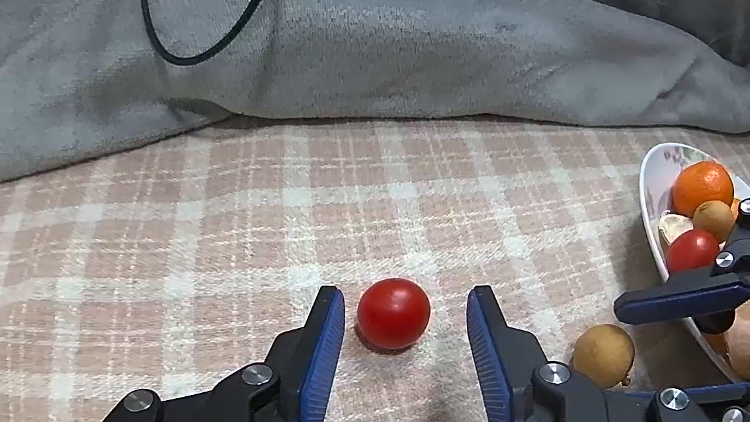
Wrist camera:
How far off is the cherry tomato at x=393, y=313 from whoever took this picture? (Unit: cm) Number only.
13.1

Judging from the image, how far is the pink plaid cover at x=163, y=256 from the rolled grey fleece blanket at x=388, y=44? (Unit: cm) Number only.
14.0

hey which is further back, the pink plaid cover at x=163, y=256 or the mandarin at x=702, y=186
mandarin

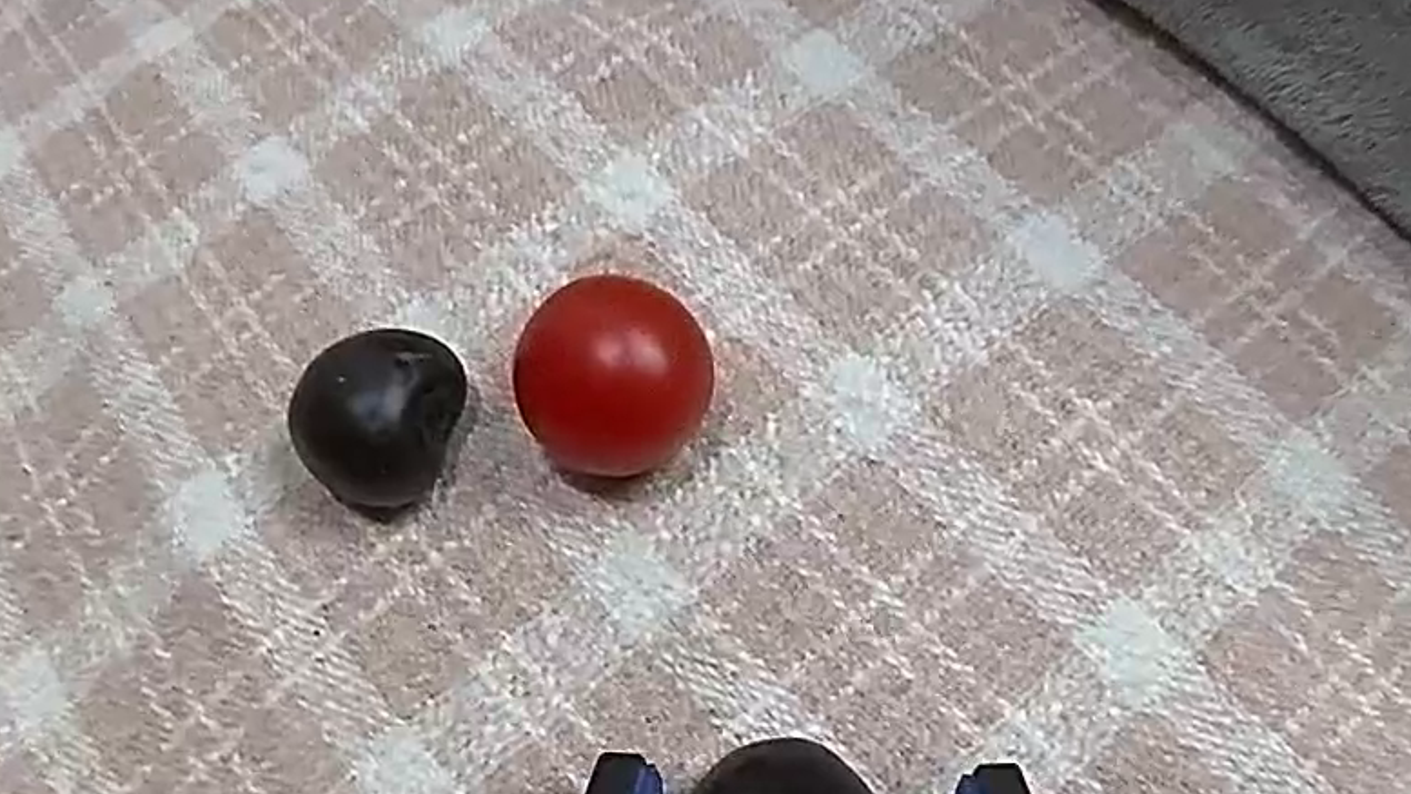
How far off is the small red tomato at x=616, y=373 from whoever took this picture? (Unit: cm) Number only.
13.2

